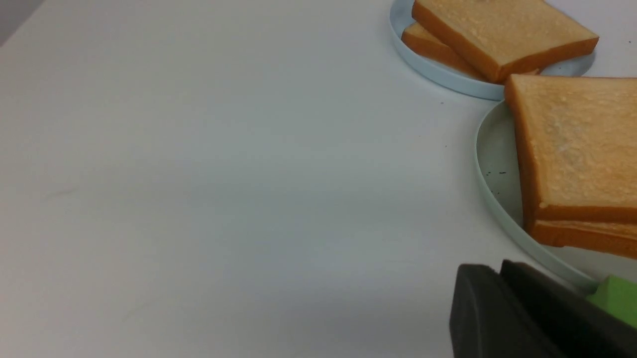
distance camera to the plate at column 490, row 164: 31 cm
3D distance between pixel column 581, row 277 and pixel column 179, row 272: 21 cm
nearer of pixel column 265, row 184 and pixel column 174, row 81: pixel column 265, row 184
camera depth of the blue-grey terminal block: no blue-grey terminal block visible
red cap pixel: not in the image
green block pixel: column 619, row 298
